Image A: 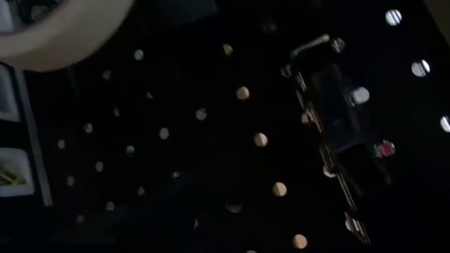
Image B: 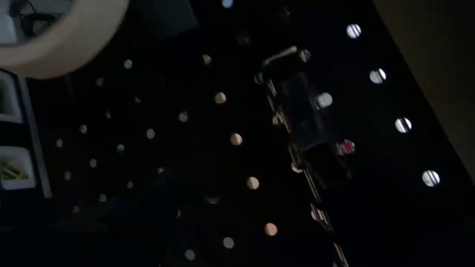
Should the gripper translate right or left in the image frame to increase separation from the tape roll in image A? Right
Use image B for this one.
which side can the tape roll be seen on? Left
